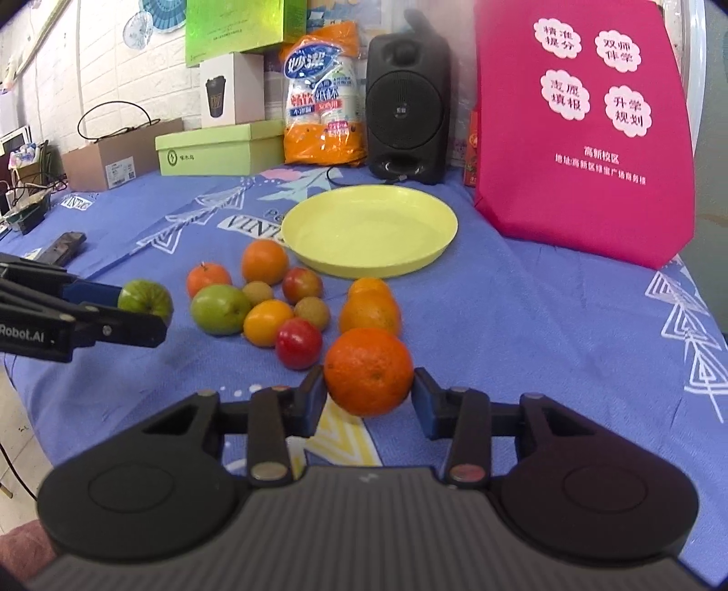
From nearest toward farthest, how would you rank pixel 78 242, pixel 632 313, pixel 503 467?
pixel 503 467 → pixel 632 313 → pixel 78 242

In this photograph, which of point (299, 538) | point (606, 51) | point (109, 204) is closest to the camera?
point (299, 538)

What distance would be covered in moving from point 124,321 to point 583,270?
386mm

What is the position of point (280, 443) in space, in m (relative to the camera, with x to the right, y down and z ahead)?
(-0.019, 0.033, 0.067)

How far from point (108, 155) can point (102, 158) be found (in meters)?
0.015

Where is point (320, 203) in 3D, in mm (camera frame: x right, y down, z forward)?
(-57, -106, 400)

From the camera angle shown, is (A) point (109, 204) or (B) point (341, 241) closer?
(B) point (341, 241)

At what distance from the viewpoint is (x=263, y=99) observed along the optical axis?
596mm

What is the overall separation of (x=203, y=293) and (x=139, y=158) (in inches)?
26.10

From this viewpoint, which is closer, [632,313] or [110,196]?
[632,313]

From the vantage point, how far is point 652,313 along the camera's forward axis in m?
0.240

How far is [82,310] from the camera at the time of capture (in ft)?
0.380

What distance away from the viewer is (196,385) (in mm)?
193

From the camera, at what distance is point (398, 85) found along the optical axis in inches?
16.32

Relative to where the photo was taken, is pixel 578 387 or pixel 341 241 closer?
pixel 578 387

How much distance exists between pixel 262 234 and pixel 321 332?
0.180 m

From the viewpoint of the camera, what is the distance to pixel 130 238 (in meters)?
0.376

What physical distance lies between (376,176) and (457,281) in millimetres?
282

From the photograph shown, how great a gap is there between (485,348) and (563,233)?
19.5cm

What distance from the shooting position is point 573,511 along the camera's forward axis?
0.040 meters

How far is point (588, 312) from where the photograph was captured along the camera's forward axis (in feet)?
0.825

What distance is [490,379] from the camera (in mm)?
201

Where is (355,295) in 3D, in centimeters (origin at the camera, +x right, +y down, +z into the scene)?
(-0.8, 0.3, 22.7)
